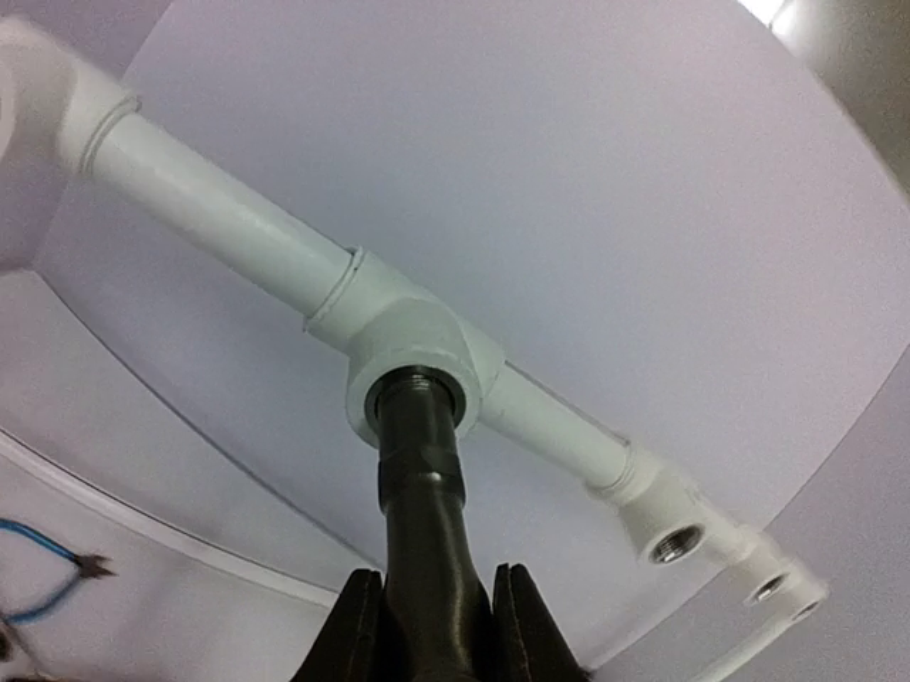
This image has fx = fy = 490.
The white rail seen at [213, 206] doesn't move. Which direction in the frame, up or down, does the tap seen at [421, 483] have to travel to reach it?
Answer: up
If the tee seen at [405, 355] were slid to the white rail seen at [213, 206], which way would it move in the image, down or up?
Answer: up
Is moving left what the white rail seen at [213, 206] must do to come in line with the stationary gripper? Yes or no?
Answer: no
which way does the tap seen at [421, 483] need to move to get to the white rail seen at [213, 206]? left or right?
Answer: left
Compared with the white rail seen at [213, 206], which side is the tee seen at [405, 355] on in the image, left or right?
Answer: right
